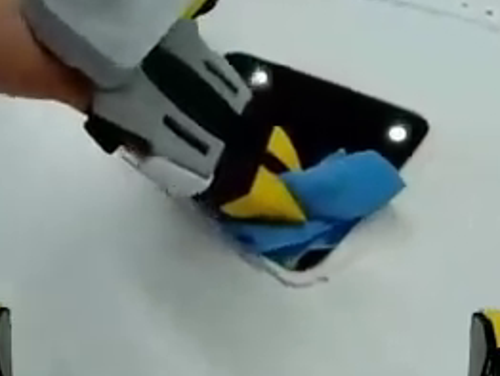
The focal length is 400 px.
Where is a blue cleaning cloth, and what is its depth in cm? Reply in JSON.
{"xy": [340, 191], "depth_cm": 20.6}
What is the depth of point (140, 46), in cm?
14.6
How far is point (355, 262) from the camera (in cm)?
20.3
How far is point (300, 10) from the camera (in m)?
0.47
